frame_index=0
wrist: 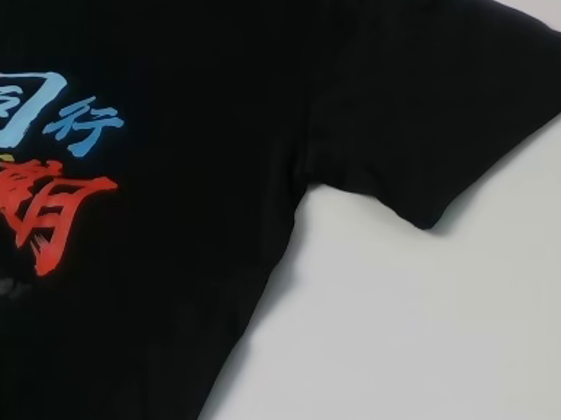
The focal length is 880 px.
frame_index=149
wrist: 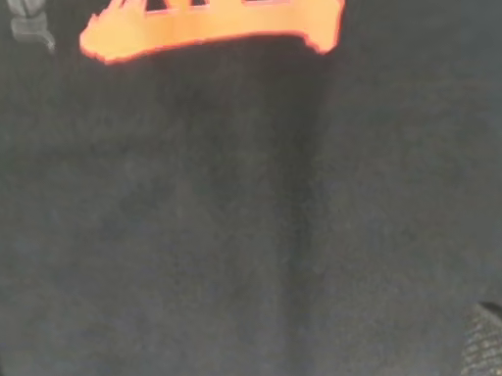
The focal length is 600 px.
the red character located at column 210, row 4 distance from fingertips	8 cm
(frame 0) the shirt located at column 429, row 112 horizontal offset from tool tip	7 cm to the right
